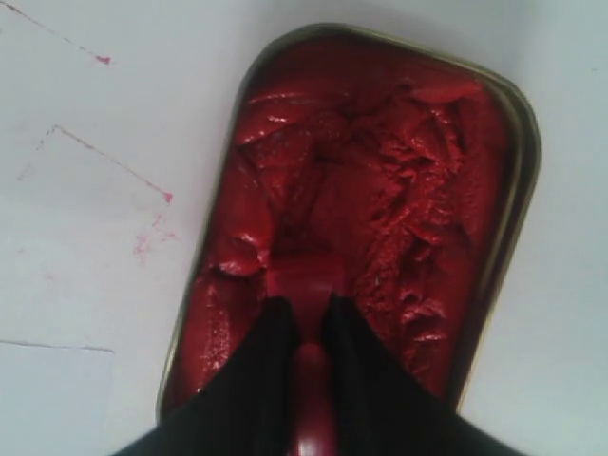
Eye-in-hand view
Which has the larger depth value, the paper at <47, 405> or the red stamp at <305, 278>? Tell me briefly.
The paper sits farther back.
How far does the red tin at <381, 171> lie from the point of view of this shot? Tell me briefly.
11.6 centimeters, roughly.
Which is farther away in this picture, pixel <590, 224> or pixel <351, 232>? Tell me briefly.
The farther one is pixel <590, 224>.
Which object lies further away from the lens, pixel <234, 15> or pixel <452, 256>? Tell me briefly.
Pixel <234, 15> is the farther one.
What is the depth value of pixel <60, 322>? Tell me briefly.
Pixel <60, 322> sits about 14.4 centimeters away.
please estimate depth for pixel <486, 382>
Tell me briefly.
Roughly 15.2 centimeters from the viewpoint.
